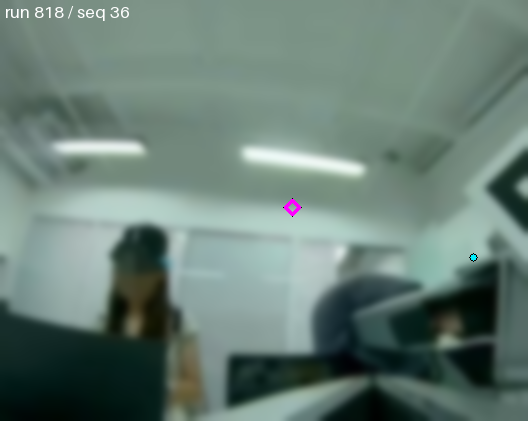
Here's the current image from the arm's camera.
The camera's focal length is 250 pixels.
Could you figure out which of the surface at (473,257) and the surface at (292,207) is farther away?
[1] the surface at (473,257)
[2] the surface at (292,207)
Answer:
2
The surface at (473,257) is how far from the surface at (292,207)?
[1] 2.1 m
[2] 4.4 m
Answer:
1
